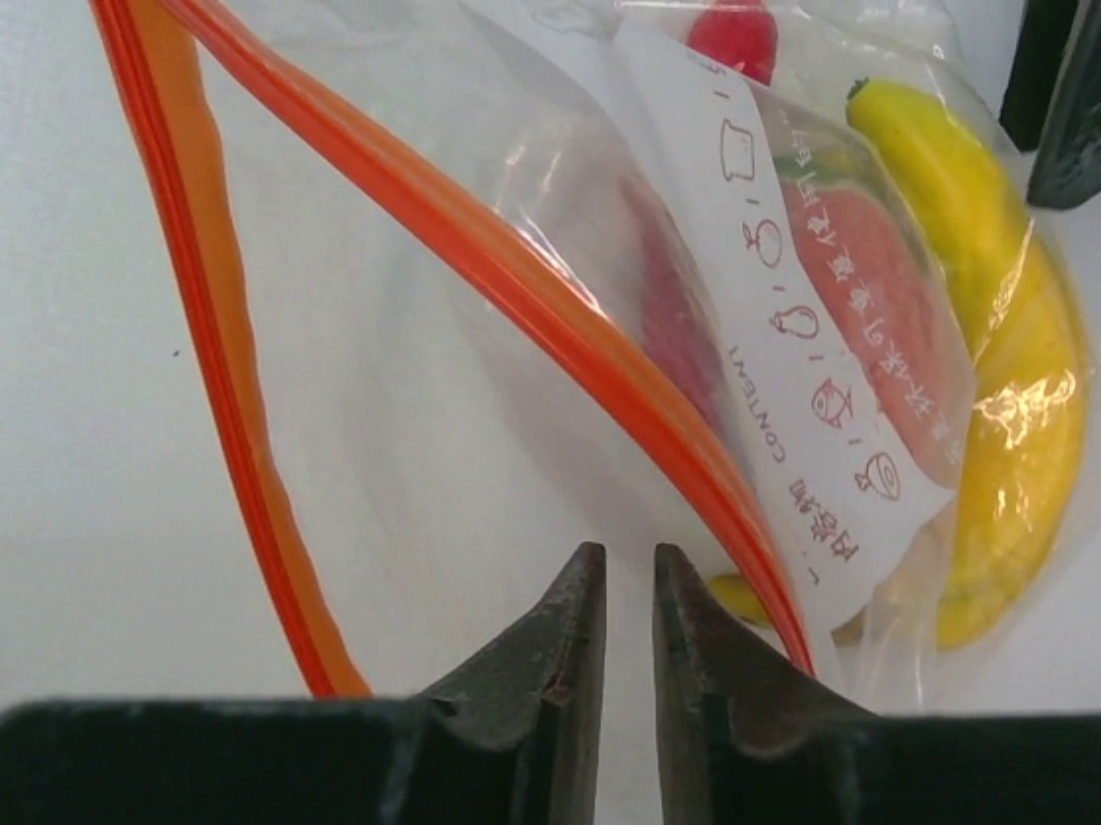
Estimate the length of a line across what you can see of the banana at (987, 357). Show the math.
Real size ≈ 14.0 cm
Edges: (945, 108), (1027, 585)
Size in pixels = sqrt((1027 - 945)^2 + (585 - 108)^2) = 484 px
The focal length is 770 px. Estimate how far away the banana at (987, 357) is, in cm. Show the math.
Depth = focal length * real size / size in pixels = 770 * 14.0 / 484 = 22.3 cm
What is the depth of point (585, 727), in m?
0.10
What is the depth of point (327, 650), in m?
0.19
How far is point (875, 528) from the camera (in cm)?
17.0
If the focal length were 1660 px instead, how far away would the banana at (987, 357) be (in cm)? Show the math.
Depth = focal length * real size / size in pixels = 1660 * 14.0 / 484 = 48.0 cm
